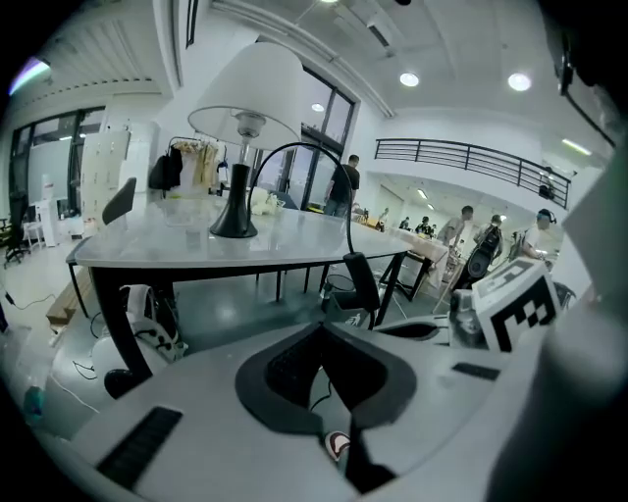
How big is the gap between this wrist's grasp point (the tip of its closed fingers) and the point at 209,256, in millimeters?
171

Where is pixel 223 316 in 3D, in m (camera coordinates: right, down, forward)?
(-0.626, 0.454, 0.850)

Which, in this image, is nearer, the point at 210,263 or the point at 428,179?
the point at 210,263

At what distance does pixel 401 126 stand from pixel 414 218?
3.787 meters

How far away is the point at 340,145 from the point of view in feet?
13.467

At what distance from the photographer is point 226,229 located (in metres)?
0.248

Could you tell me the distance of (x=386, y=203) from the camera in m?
6.250

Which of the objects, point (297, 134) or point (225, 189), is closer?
point (297, 134)

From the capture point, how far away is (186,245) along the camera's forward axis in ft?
0.596

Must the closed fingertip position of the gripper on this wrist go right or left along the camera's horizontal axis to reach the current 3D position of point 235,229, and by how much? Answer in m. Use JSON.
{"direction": "left", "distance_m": 0.159}

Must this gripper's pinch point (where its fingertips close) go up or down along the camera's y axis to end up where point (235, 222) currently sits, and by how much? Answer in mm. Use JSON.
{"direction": "up", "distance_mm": 104}

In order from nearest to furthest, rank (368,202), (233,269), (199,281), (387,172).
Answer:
(233,269), (199,281), (387,172), (368,202)

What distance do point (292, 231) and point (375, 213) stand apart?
251.28 inches

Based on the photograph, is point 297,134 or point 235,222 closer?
point 297,134

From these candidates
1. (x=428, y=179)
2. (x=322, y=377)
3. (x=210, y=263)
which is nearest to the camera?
(x=210, y=263)

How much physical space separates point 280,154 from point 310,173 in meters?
1.027

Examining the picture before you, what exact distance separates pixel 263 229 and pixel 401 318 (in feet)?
5.041

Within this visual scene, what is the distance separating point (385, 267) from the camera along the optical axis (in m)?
2.542

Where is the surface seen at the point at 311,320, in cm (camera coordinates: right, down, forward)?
(-3.5, 53.5, 104.4)

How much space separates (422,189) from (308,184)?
13.825ft

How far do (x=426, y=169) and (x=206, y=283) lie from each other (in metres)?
5.476

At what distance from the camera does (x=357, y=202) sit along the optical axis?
5096 millimetres

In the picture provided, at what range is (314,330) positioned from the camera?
0.095m

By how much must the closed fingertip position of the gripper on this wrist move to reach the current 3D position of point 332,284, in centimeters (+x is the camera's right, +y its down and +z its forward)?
(12.7, 25.1, 111.6)

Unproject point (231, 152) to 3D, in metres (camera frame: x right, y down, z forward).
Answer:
(-1.849, -2.103, 2.617)

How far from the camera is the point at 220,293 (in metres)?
1.031

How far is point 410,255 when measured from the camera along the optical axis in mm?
2015
